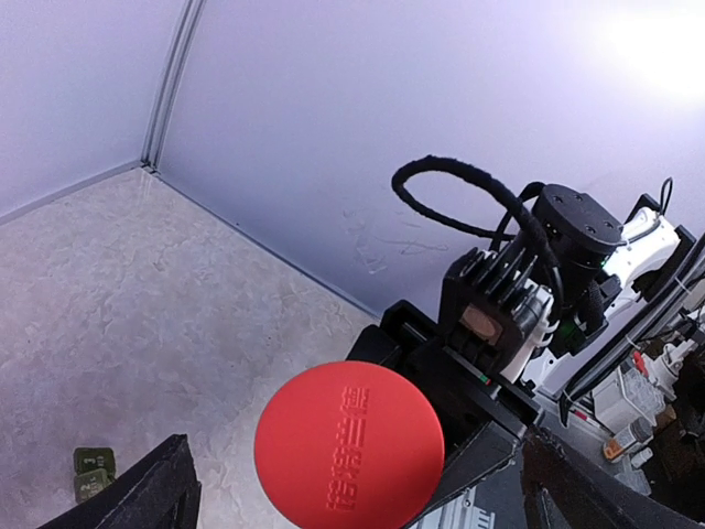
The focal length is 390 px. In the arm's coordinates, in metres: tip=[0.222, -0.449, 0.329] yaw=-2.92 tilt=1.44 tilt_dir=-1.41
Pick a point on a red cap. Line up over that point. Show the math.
Red cap: pixel (348, 440)
Spot straight below the gripper: (358, 458)
Error right in the image ≈ -0.003 m
Error up in the image ≈ 0.005 m
Image right, in the arm's axes = (cos(yaw), sin(yaw)) = (cos(-2.92), sin(-2.92)) = (-0.976, -0.220)
Image up, in the arm's axes = (-sin(yaw), cos(yaw)) = (0.220, -0.976)
Move = error right × image right + error up × image up = -0.003 × (-0.976, -0.220) + 0.005 × (0.220, -0.976) = (0.004, -0.004) m
Goal = tip + move = (0.222, -0.449) + (0.004, -0.004) = (0.226, -0.453) m
Length of the move = √(0.004² + (-0.004)²) = 0.006 m
Lined up already (within 0.02 m)? 0.006 < 0.02, so yes
